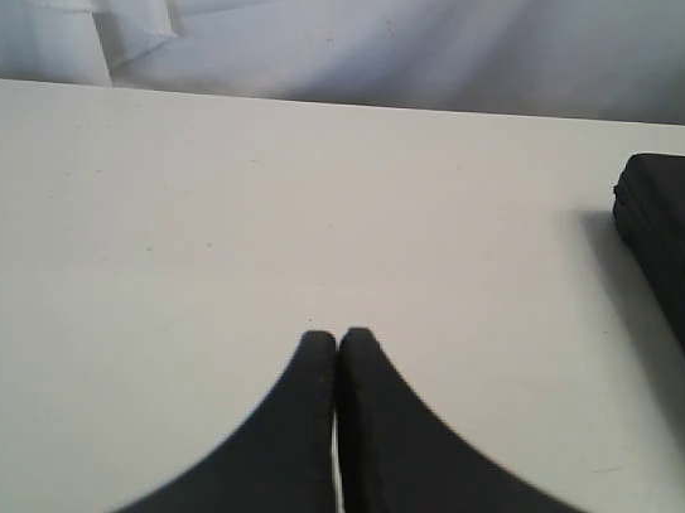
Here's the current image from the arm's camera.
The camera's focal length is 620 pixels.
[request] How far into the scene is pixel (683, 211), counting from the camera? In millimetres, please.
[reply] That's 409 mm.
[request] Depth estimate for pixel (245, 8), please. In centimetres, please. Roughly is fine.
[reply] 73 cm, roughly.
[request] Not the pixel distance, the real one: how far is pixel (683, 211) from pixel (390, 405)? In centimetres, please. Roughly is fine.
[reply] 39 cm or so.
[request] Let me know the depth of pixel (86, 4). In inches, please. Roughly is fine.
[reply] It's about 28 in away.
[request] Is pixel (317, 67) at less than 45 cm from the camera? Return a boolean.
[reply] false
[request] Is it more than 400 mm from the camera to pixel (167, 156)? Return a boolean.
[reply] true
